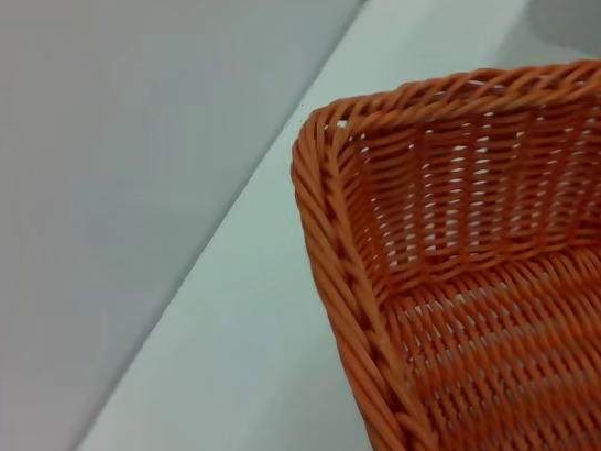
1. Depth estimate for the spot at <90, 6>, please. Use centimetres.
33cm.
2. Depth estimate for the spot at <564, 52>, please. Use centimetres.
45cm.
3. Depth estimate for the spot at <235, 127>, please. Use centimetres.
47cm.
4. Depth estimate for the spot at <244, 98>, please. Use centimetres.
47cm.
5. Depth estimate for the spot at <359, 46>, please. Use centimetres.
52cm.
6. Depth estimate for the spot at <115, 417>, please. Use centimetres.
46cm.
